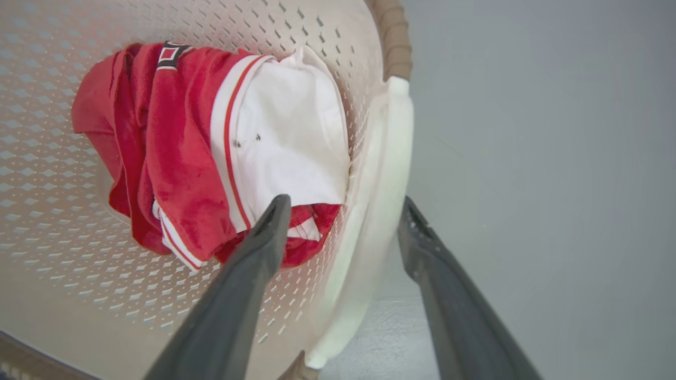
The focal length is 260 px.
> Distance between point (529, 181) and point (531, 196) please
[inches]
0.6 inches.
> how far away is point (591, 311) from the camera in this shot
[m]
0.243 metres.
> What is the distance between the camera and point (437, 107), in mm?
266 millimetres.
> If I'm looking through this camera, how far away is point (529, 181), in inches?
10.1 inches.
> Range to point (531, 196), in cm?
25.6 centimetres.
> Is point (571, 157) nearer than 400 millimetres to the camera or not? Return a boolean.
True
